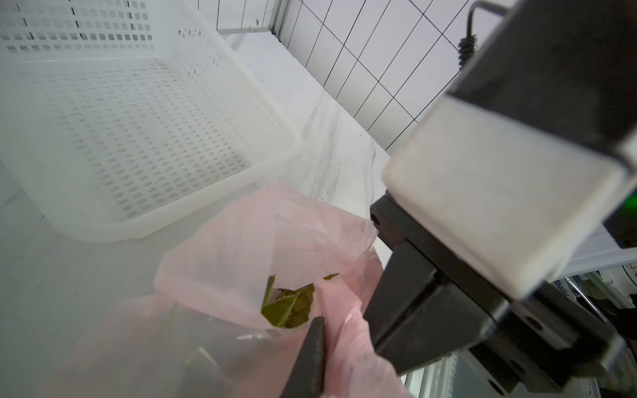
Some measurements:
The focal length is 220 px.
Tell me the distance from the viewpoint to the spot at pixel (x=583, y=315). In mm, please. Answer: 84 millimeters
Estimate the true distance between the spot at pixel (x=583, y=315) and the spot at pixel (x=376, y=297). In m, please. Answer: 0.077 meters
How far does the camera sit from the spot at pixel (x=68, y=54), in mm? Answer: 309 millimeters
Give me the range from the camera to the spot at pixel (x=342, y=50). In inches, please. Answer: 24.4 inches
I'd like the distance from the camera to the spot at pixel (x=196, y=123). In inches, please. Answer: 14.3 inches
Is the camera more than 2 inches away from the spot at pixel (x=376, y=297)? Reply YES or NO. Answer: YES
